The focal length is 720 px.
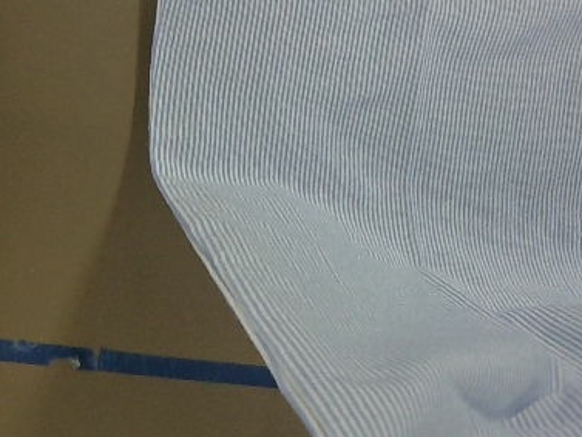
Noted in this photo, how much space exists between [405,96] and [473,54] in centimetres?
4.0

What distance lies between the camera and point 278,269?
0.275 metres

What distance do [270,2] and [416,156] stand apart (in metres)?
0.102

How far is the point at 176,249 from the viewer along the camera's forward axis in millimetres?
335

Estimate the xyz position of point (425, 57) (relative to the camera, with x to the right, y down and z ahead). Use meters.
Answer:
(0.065, -0.078, 0.344)

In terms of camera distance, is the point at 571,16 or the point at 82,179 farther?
the point at 571,16

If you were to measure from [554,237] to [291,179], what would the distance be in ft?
0.453

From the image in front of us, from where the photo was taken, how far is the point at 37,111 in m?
0.314

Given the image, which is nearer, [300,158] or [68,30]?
[68,30]

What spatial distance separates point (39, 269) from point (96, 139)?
0.207 feet

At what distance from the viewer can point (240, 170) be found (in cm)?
33.3

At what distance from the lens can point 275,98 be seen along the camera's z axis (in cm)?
33.5

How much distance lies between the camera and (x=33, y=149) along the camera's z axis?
0.316 meters

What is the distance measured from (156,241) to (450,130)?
15.1 cm

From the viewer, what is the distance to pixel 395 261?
34.3 centimetres

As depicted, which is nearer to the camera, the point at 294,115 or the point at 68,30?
the point at 68,30

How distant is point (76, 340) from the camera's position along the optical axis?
13.02 inches

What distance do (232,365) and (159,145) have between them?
4.31 inches

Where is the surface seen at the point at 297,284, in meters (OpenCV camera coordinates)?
(0.002, 0.024, 0.263)

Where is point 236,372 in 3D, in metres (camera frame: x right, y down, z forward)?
(-0.026, 0.073, 0.348)

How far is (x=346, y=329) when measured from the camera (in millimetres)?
244
